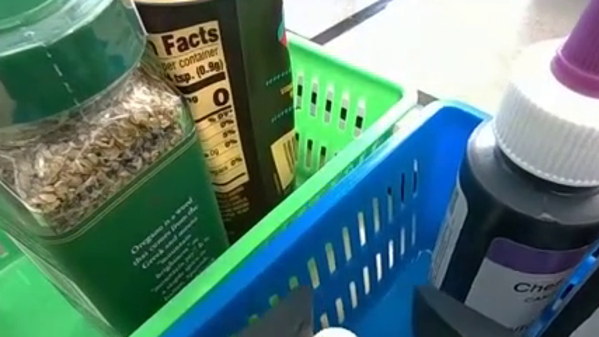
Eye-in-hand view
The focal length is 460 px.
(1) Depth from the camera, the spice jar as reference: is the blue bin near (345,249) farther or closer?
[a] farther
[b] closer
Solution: a
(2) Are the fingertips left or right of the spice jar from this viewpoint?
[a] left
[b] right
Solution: b
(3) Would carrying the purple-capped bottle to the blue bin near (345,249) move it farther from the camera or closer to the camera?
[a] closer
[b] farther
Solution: b
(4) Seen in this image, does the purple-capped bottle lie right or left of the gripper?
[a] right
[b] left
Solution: a
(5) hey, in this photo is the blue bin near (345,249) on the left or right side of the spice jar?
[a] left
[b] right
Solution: b
